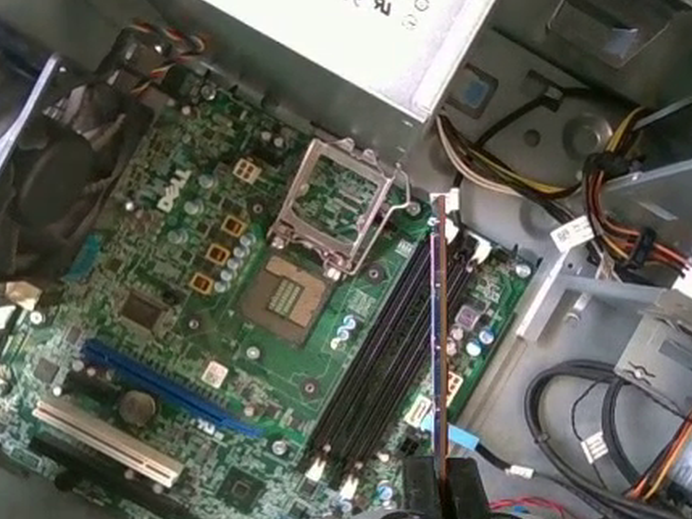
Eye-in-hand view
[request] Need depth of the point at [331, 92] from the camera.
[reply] around 25.4 centimeters
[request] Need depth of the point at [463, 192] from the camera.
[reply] around 36.7 centimeters
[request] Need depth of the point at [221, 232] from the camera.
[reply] around 36.6 centimeters
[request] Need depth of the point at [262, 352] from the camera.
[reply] around 36.7 centimeters
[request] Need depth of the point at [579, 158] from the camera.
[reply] around 36.5 centimeters
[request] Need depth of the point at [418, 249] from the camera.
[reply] around 35.5 centimeters
